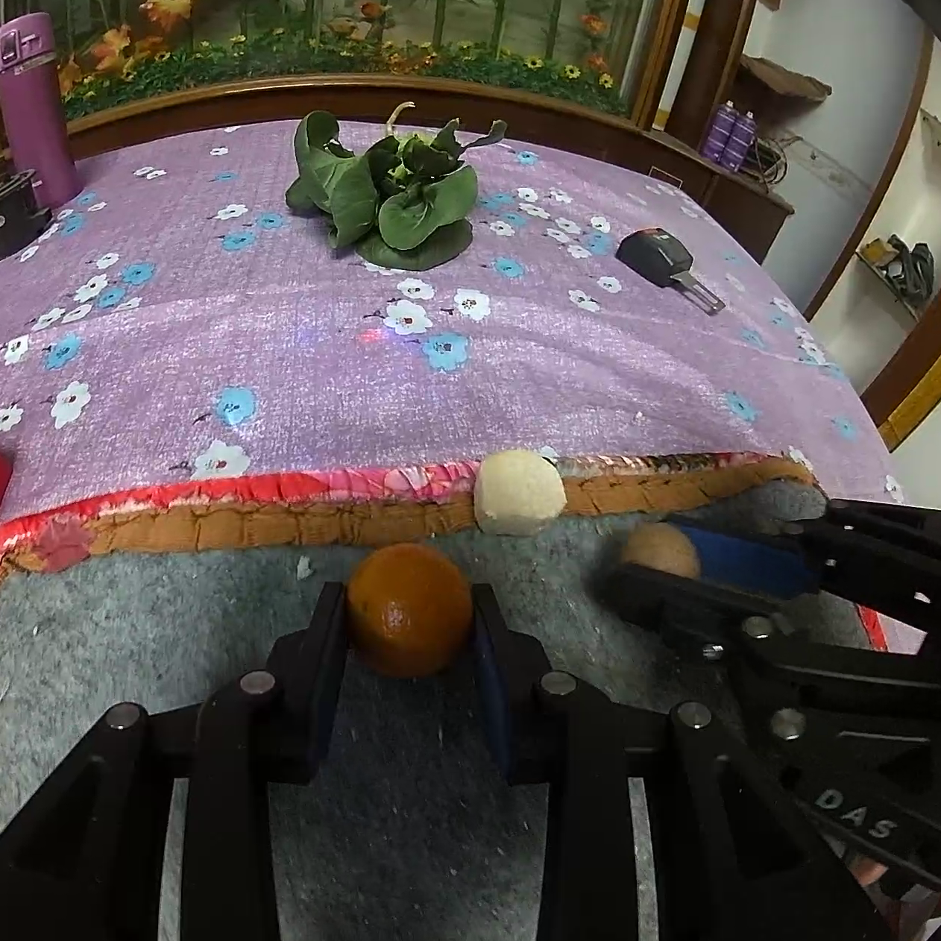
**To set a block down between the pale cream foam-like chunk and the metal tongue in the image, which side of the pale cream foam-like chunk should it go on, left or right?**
right

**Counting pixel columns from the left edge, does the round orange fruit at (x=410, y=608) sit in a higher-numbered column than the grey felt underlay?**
yes

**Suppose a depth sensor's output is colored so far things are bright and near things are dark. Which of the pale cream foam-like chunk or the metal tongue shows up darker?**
the pale cream foam-like chunk

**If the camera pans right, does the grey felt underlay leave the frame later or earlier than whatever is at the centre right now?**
earlier

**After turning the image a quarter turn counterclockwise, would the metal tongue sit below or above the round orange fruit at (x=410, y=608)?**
above

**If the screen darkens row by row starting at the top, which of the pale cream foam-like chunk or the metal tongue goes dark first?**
the metal tongue

